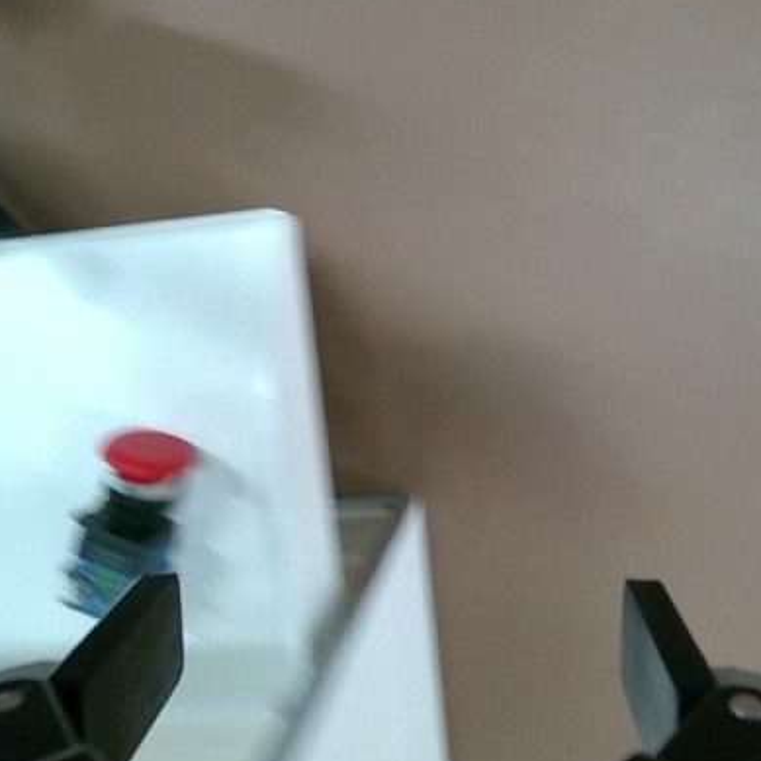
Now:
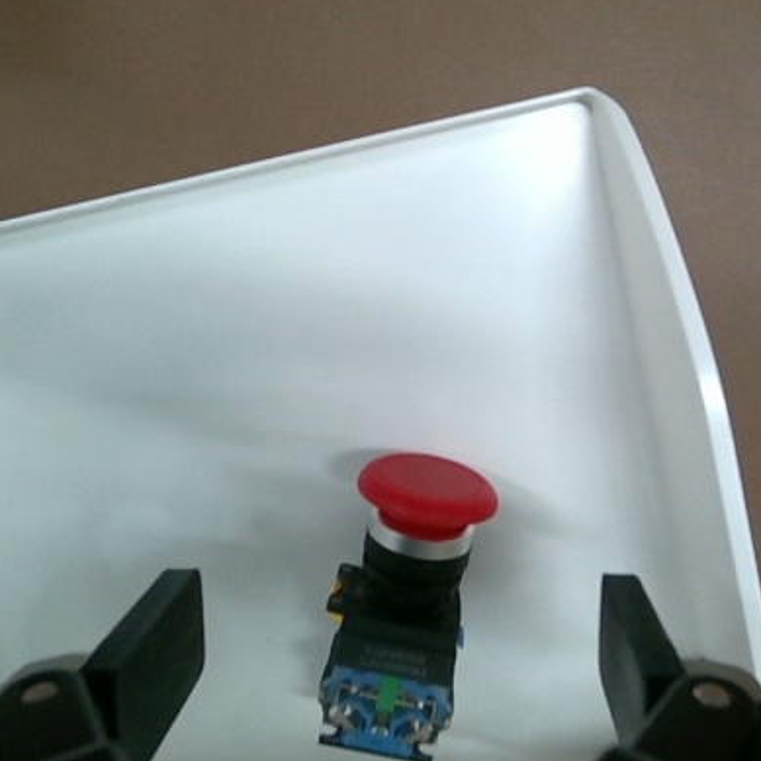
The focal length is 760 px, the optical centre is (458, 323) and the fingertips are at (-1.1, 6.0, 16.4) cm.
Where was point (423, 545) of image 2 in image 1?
[138, 493]
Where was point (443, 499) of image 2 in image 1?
[154, 467]
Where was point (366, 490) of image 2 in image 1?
[101, 453]
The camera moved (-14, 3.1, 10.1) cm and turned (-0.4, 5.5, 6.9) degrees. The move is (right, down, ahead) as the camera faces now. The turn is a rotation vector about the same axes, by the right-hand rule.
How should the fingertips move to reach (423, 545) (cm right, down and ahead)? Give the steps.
In image 1: (138, 493)
Lens distortion: small
Without the rotation = (138, 493) rotated by (0.4, -5.5, -6.9) degrees = (73, 538)
Disparity in x = 73 − 423 = -350 px
Pixels from centre = 73 − 458 = -385 px
Depth = (focal length × move right − pixels from centre × move ahead) ÷ disparity = (760 × (-14) − (-385) × 10.1) ÷ (-350) = (-10640 − (-3888.5)) ÷ (-350) = -6751.5 ÷ (-350) = 19.3 cm
Right of the camera = (x − centre x) × depth ÷ focal length = (423 − 458) × 19.3 ÷ 760 = -0.9 cm
Down from the camera = (y − centre y) × depth ÷ focal length = (545 − 323) × 19.3 ÷ 760 = 5.6 cm
From the fingertips = (right, down, depth) − fingertips = (-0.9, 5.6, 19.3) − (-1.1, 6.0, 16.4) = (0.2, -0.4, 2.9) cm
Would the fingertips close on that exact spot? no
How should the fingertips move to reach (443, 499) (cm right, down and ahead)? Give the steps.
In image 1: (154, 467)
Lens distortion: small
Without the rotation = (154, 467) rotated by (0.4, -5.5, -6.9) degrees = (87, 509)
Disparity in x = 87 − 443 = -356 px
Pixels from centre = 87 − 458 = -371 px
Depth = (focal length × move right − pixels from centre × move ahead) ÷ disparity = (760 × (-14) − (-371) × 10.1) ÷ (-356) = (-10640 − (-3747.1)) ÷ (-356) = -6892.9 ÷ (-356) = 19.4 cm
Right of the camera = (x − centre x) × depth ÷ focal length = (443 − 458) × 19.4 ÷ 760 = -0.4 cm
Down from the camera = (y − centre y) × depth ÷ focal length = (499 − 323) × 19.4 ÷ 760 = 4.5 cm
From the fingertips = (right, down, depth) − fingertips = (-0.4, 4.5, 19.4) − (-1.1, 6.0, 16.4) = (0.7, -1.5, 3.0) cm
Would the fingertips close on that exact spot? no
